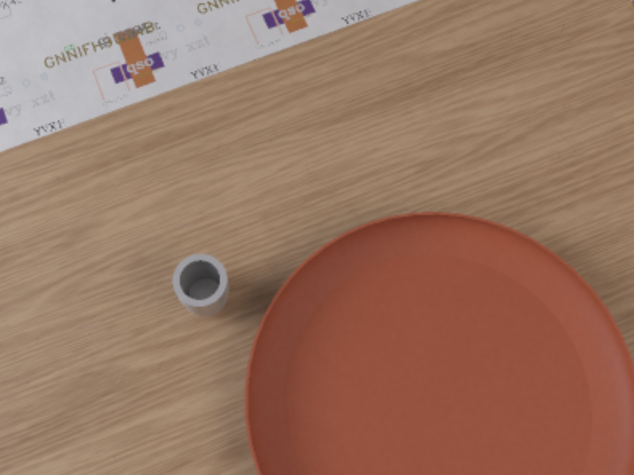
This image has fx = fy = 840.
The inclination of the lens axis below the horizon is 73°.
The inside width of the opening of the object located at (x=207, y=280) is 0.9 inches.
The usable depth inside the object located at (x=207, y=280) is 1.4 inches.
